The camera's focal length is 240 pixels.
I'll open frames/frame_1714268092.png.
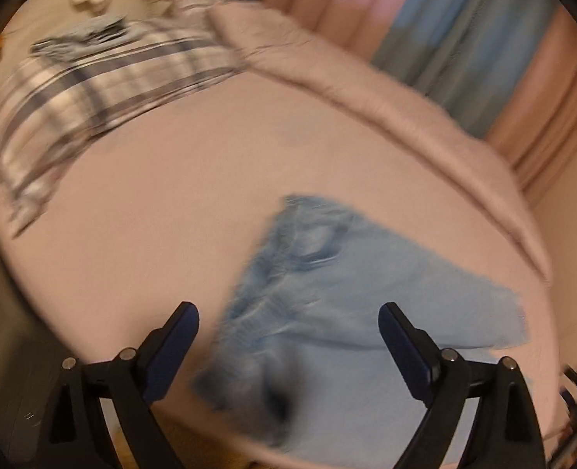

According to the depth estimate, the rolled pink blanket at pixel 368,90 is 64.2 cm from the camera.
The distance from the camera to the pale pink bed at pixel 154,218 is 24.0 cm.
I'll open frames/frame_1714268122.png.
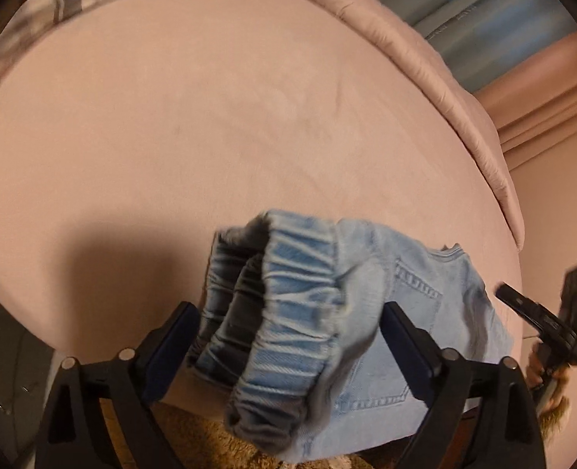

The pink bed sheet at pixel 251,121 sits 17.8 cm from the camera.
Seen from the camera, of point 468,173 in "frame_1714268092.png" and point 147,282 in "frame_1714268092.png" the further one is point 468,173 in "frame_1714268092.png".
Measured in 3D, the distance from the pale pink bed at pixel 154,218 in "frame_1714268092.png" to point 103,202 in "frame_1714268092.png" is 7.9 cm.
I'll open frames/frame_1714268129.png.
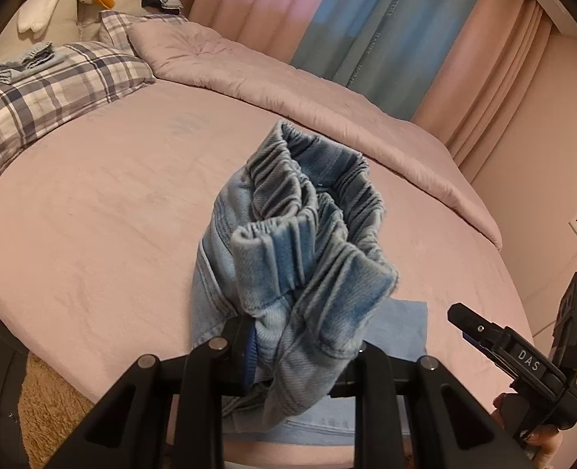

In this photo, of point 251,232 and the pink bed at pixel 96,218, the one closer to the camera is point 251,232.
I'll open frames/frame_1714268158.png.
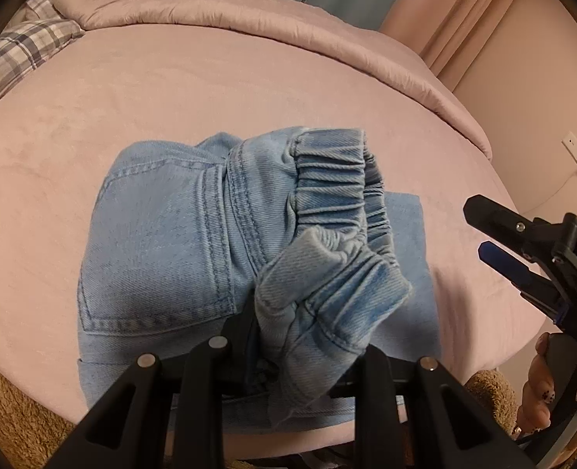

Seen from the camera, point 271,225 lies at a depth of 10.3 cm.
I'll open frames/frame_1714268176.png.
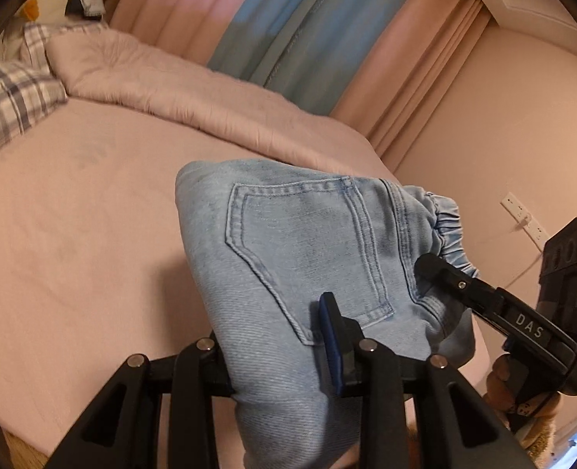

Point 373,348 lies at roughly 7.5 cm from the camera.
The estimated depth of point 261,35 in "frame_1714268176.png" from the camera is 93.1 cm.
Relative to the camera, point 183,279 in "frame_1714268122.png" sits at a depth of 12.6 cm.
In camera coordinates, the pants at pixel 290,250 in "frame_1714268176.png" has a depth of 13.1 cm.
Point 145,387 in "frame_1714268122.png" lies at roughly 5.2 cm from the camera.
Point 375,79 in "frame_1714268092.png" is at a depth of 84.4 cm.
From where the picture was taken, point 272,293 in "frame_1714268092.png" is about 22.6 cm away.
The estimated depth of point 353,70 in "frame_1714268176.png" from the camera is 115.1 cm.
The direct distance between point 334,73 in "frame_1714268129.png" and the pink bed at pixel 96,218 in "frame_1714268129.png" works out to 134.4 cm.
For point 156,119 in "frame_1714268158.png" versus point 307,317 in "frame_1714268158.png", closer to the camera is point 307,317 in "frame_1714268158.png".
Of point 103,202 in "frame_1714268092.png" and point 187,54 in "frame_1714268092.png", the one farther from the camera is point 187,54 in "frame_1714268092.png".
